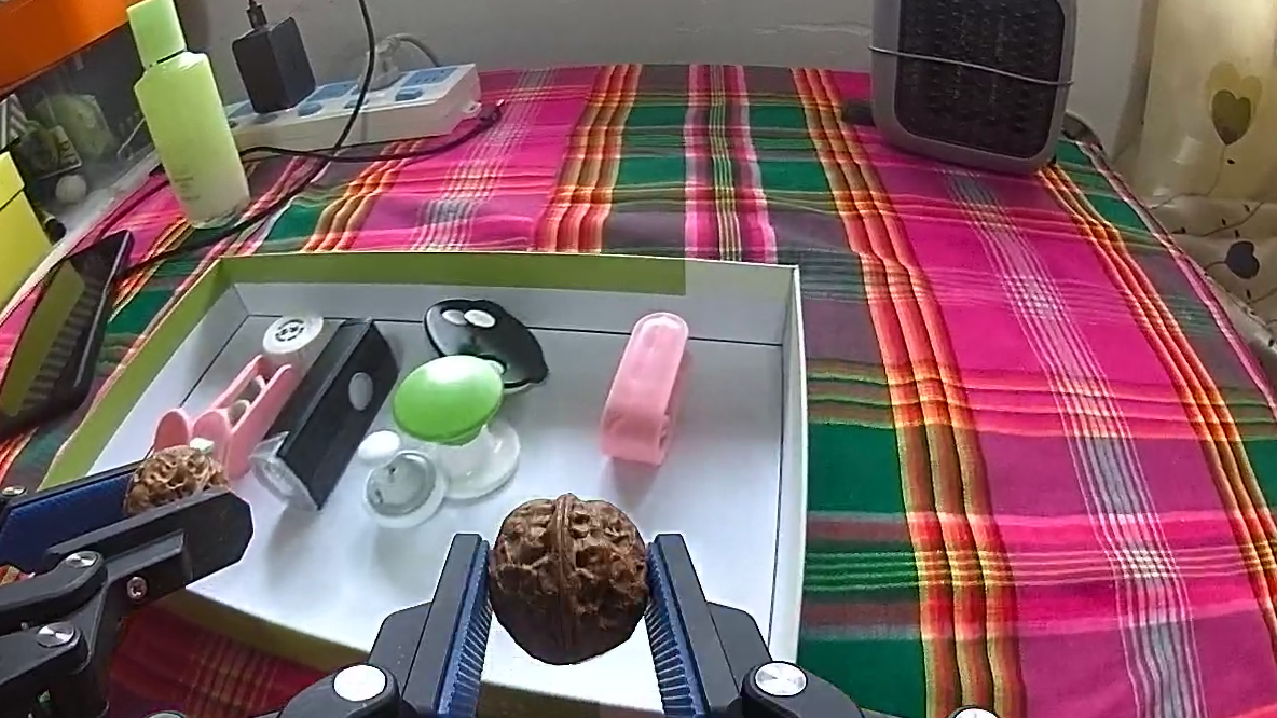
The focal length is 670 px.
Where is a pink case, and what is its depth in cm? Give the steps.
Position in the image: (646, 388)
Edge pixels: (614, 379), (679, 394)
Span in the image = sqrt((679 - 614)^2 + (394 - 379)^2) = 67 px
Physical span: about 2.0 cm
Depth = focal length * physical span / span in the image = 670 * 2.0 / 67 = 20.0 cm
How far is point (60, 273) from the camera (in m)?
0.348
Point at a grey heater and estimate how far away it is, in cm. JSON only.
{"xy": [975, 18], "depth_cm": 25.1}
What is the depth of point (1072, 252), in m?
0.252
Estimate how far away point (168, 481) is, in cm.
13.7
